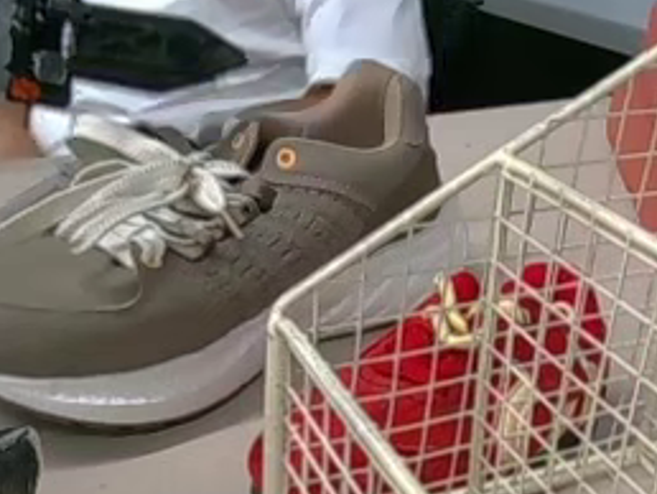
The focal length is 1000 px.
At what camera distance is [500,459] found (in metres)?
0.316

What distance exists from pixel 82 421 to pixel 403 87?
0.209 m

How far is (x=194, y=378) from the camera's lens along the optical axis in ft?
1.235

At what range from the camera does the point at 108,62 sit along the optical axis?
0.446m

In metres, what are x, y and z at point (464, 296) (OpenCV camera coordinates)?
(0.048, 0.019, 0.357)

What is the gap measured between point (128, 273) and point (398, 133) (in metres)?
0.142

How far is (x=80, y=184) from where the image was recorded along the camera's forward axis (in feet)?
1.349

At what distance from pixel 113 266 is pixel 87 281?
0.011 m

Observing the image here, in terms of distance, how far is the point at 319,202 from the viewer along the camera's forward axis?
0.416 metres

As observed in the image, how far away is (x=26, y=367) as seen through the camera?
35.4 cm

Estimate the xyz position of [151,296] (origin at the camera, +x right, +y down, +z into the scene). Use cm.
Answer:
(-6.6, 1.9, 37.0)

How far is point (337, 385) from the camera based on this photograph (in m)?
0.237

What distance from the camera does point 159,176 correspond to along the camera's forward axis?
39.3cm

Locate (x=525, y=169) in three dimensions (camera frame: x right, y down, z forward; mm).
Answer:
(48, -18, 246)

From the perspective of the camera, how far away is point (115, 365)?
36.3 cm
